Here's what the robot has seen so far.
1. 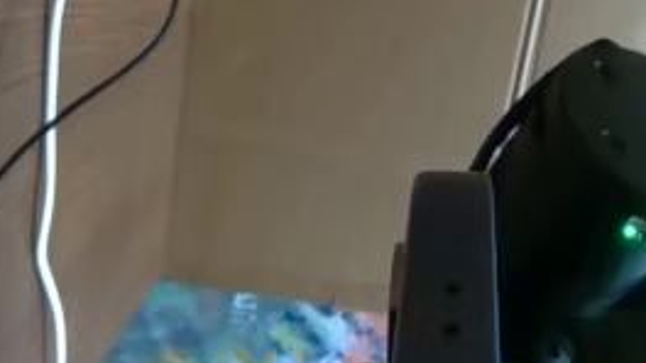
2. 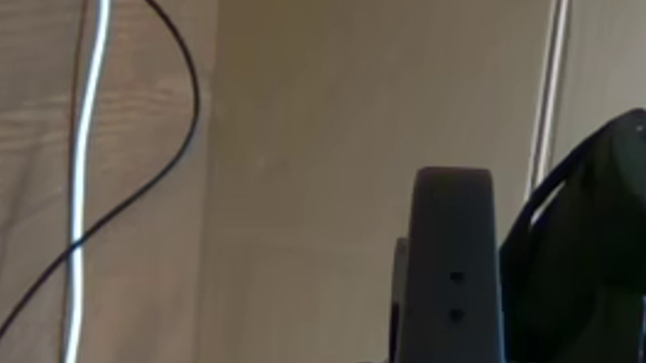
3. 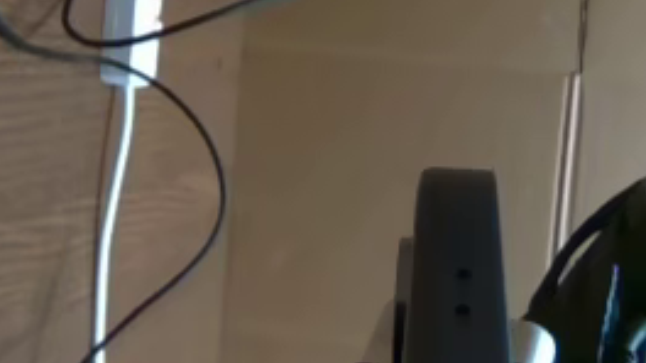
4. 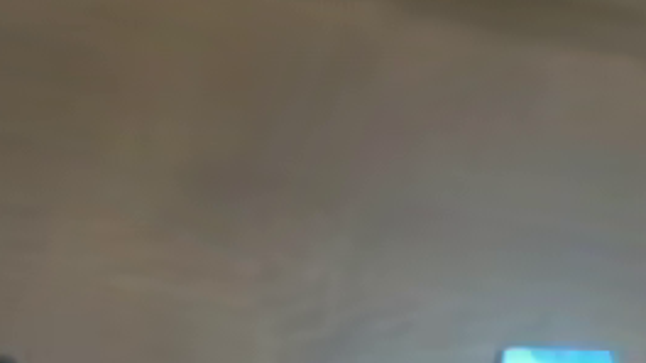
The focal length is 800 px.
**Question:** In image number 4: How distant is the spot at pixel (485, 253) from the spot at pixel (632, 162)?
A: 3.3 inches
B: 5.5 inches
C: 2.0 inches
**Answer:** B: 5.5 inches

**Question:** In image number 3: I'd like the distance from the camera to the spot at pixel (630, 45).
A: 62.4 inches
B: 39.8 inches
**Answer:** B: 39.8 inches

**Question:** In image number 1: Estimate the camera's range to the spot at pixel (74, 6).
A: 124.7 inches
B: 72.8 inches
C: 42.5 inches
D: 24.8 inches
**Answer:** D: 24.8 inches

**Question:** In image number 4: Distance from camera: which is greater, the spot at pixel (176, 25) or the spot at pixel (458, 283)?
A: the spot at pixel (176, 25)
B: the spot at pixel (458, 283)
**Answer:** A: the spot at pixel (176, 25)

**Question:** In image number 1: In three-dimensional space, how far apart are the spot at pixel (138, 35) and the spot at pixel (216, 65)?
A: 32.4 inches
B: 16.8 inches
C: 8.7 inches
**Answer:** C: 8.7 inches

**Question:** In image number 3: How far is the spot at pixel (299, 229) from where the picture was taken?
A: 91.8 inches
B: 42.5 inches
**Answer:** B: 42.5 inches

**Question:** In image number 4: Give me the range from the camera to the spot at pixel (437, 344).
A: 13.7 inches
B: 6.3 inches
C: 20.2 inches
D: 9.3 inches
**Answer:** C: 20.2 inches

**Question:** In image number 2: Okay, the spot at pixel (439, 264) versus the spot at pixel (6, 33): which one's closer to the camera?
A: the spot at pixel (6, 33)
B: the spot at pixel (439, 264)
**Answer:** B: the spot at pixel (439, 264)

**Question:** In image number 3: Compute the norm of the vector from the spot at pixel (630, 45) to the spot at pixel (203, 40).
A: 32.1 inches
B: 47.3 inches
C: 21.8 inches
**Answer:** C: 21.8 inches

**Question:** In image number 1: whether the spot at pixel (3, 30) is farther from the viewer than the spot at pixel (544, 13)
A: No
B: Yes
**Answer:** A: No

